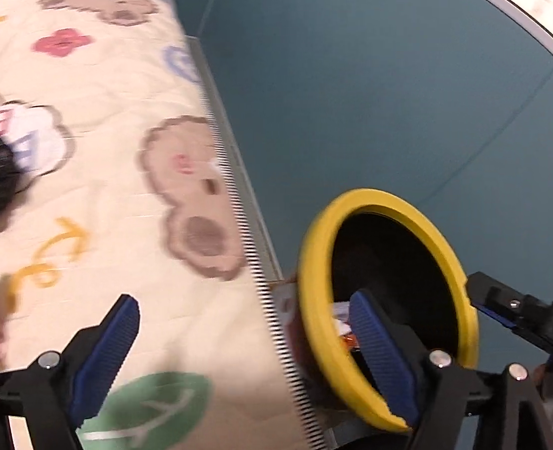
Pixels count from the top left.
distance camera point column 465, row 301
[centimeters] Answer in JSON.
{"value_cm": 35}
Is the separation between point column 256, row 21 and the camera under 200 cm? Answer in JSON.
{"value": true}
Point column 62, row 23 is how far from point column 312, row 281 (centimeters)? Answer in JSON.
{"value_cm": 49}
